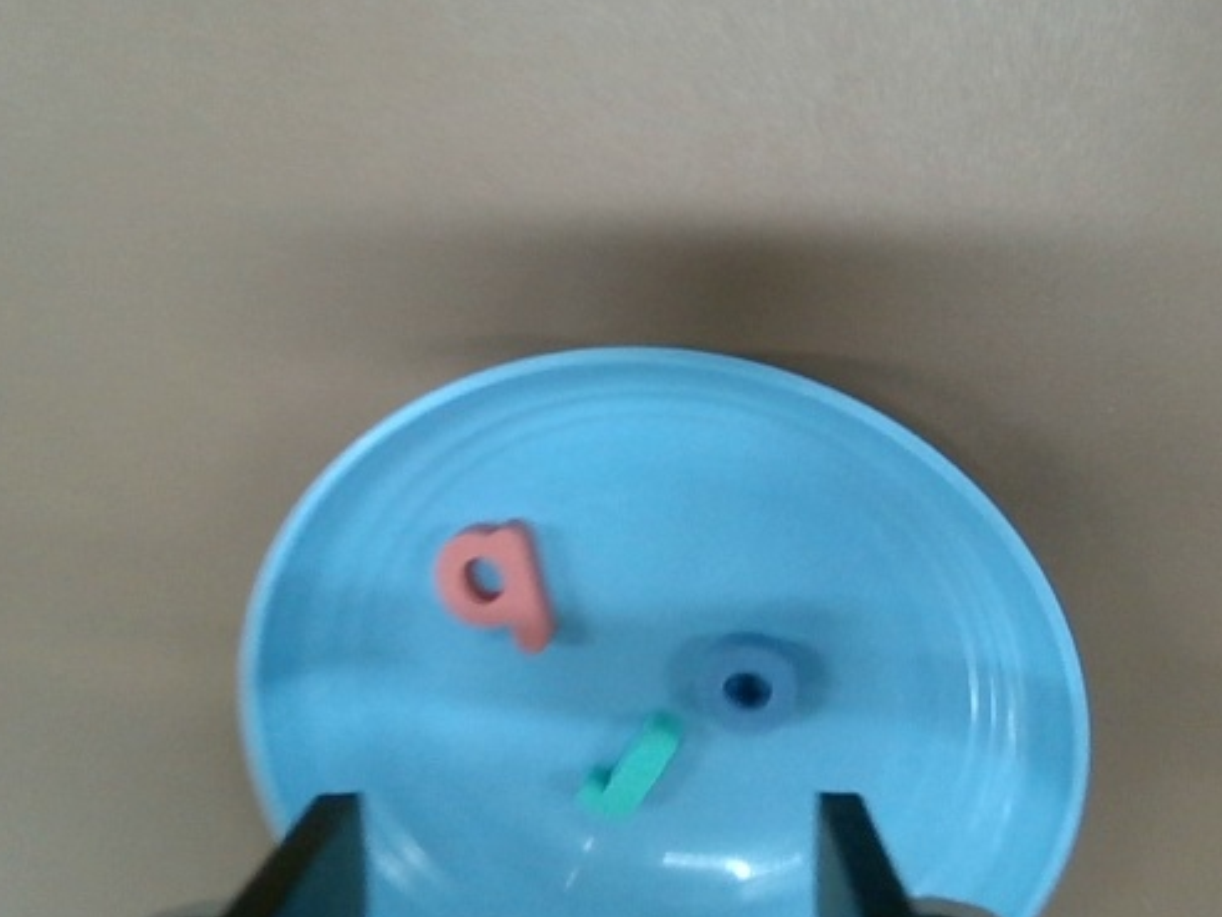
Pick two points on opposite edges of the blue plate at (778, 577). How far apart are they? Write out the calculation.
Actual size ≈ 19.4 cm
Opposite edges: (242, 699), (1084, 699)
Size in the image = 1084 - 242 = 842 px
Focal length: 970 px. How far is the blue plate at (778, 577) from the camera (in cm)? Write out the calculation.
Distance = focal length * actual size / size in the image = 970 * 19.4 / 842 = 22.3 cm
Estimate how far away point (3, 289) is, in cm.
23.2
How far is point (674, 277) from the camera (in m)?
0.214
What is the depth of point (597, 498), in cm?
22.8
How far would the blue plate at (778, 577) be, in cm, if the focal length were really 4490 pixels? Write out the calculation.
Distance = focal length * actual size / size in the image = 4490 * 19.4 / 842 = 103.5 cm
